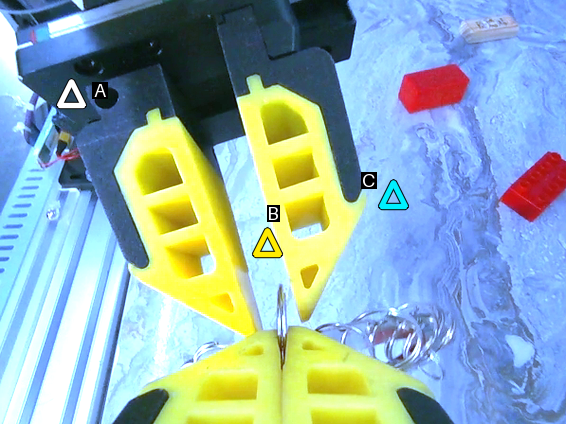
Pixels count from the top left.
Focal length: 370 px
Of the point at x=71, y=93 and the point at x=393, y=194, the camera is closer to the point at x=71, y=93.
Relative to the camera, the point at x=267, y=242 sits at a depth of 31.3 cm.
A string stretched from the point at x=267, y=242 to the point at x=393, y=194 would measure 12.3 cm.
